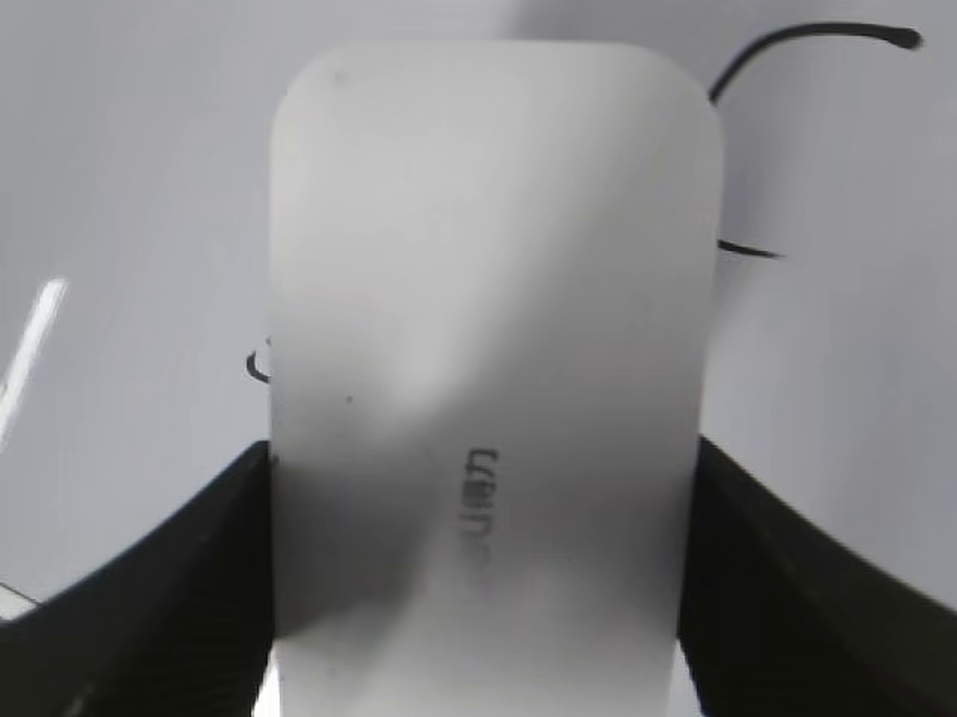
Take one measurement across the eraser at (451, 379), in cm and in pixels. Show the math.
Physical size: about 6.0 cm
Opposite edges: (271, 379), (702, 379)
Apparent size = 702 - 271 = 431 px
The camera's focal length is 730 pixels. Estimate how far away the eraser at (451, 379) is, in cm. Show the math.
Distance = focal length * physical size / apparent size = 730 * 6.0 / 431 = 10.2 cm
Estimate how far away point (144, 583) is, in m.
0.077
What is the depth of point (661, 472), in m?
0.104
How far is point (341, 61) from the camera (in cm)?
9.7
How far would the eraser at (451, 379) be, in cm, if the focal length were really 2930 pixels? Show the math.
Distance = focal length * physical size / apparent size = 2930 * 6.0 / 431 = 40.8 cm
